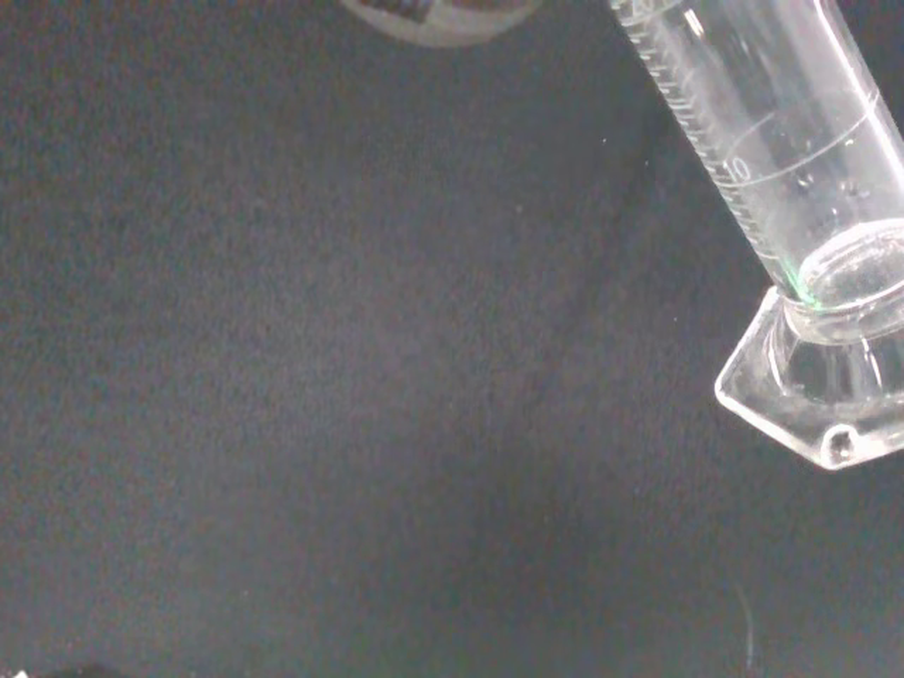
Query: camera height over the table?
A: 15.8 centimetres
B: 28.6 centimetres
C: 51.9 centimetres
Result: B
